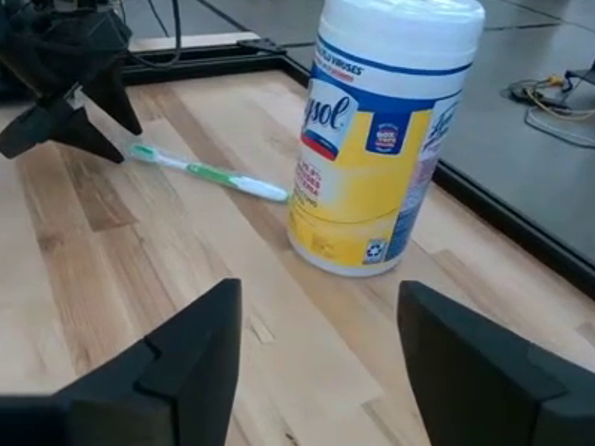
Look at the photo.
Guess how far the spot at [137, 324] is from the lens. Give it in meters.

0.340 m.

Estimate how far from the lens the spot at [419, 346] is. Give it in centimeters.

9.3 cm.

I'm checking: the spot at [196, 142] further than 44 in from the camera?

No.

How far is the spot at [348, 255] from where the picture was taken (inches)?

15.4 in.

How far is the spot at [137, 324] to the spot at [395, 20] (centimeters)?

26.2 cm.

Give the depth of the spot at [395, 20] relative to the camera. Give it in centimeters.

28.7 cm.

